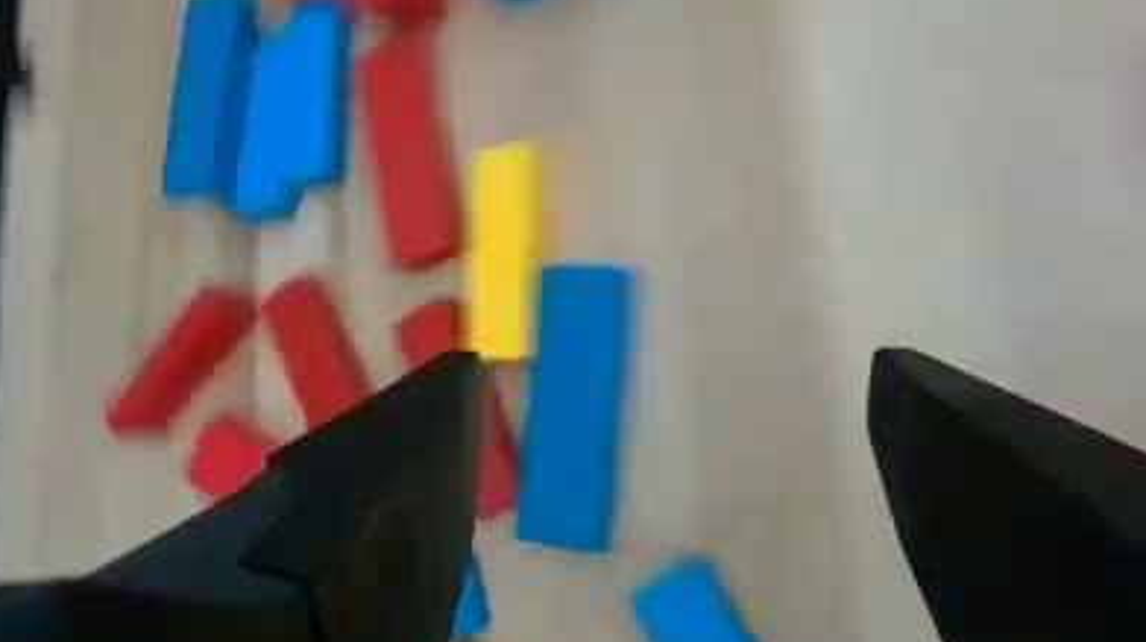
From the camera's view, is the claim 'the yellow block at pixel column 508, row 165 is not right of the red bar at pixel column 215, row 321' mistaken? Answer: yes
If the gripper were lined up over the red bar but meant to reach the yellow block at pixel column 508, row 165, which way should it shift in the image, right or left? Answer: right
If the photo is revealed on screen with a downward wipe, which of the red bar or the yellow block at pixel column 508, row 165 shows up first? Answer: the yellow block
